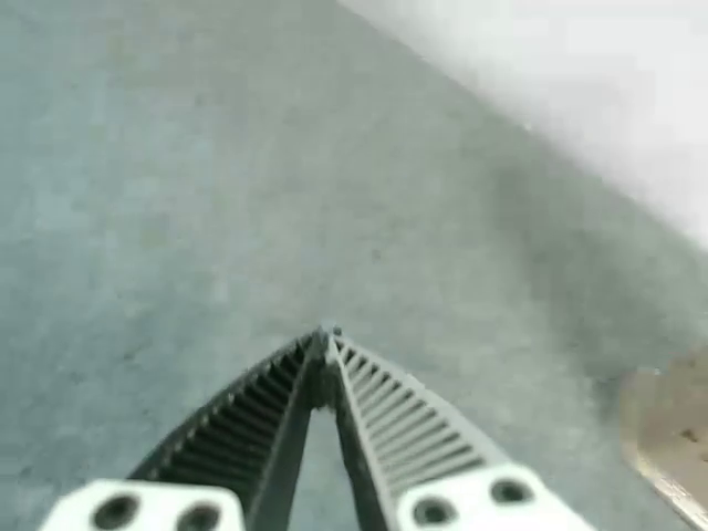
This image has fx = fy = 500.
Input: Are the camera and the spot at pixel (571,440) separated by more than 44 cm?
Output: No
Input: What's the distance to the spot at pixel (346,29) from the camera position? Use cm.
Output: About 36.2 cm
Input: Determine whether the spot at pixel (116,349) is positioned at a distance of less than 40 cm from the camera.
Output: Yes
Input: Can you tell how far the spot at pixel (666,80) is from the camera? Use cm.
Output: About 37.2 cm
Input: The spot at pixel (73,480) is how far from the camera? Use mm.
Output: About 152 mm
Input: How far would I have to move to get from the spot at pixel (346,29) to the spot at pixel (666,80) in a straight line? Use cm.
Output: About 24.0 cm
